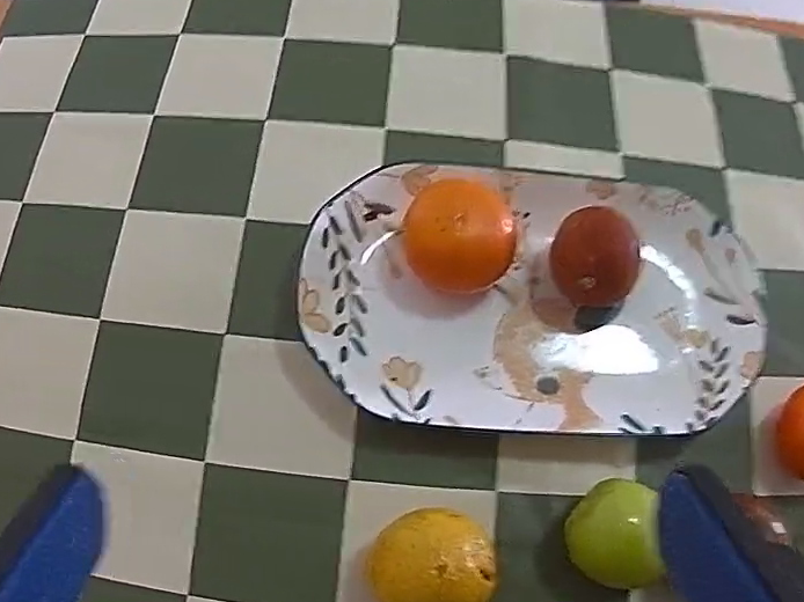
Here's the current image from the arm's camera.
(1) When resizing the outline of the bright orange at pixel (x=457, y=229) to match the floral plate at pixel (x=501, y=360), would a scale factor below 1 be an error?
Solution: yes
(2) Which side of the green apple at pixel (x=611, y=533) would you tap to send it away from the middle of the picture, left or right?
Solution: left
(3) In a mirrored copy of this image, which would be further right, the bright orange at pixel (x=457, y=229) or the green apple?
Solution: the bright orange
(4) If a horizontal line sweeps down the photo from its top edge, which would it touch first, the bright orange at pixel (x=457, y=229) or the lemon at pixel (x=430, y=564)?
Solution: the bright orange
